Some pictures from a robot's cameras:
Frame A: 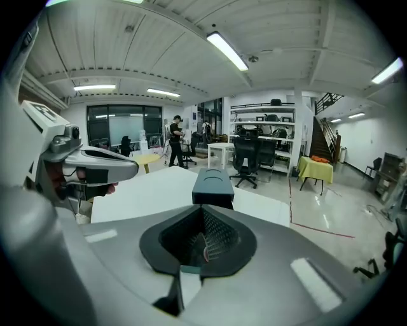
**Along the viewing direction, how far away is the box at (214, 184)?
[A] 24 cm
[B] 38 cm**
[B] 38 cm

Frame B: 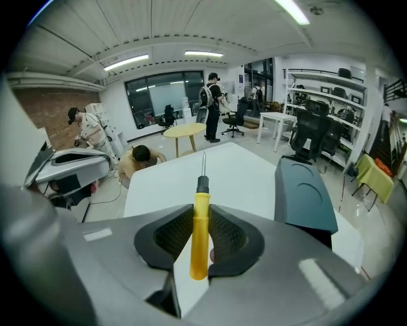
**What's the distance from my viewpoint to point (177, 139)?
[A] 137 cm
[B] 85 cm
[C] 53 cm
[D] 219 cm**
[A] 137 cm

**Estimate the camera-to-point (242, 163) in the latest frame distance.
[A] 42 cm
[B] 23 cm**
[A] 42 cm

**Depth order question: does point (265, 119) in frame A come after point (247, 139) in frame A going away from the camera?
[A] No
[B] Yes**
[B] Yes

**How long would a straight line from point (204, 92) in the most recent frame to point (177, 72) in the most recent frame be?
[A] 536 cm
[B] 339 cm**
[B] 339 cm

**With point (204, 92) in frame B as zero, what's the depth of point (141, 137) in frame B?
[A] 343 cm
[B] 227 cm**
[B] 227 cm

